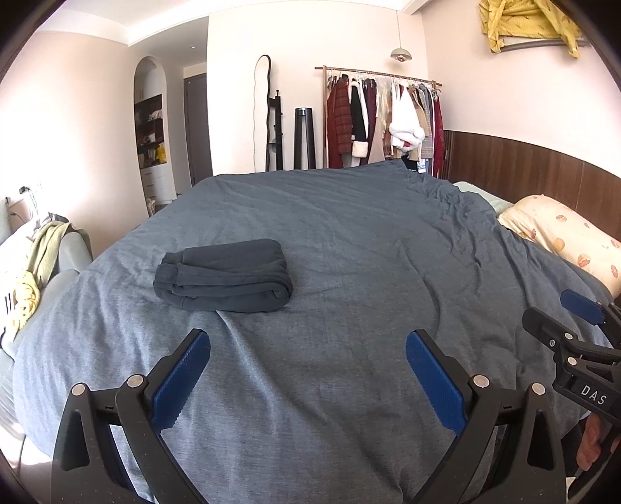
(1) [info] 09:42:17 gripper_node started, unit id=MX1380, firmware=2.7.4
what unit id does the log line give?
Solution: MX1380
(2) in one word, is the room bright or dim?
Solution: bright
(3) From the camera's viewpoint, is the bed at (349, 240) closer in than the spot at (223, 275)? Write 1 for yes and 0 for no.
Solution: 0
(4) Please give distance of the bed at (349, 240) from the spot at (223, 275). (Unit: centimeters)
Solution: Roughly 36.7 centimeters in a straight line.
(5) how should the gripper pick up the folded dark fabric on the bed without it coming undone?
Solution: grip all the layers together and lift slowly
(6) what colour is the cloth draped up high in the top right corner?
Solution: mustard yellow
